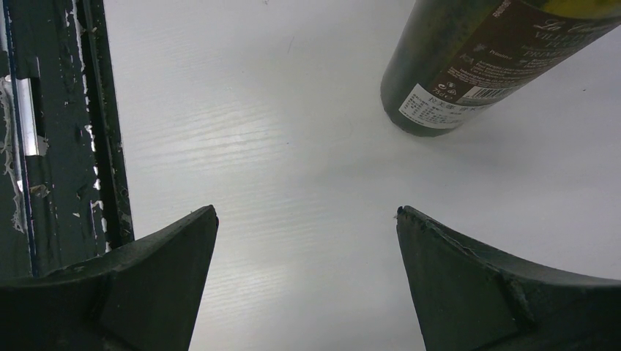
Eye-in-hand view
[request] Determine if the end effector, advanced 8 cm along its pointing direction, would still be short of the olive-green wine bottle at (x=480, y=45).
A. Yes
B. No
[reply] B. No
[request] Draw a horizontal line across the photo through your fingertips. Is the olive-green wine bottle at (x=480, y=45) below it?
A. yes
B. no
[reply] B. no
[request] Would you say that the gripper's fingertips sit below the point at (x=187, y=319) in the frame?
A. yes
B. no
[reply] B. no
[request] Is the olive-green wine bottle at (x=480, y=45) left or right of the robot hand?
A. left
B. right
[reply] B. right
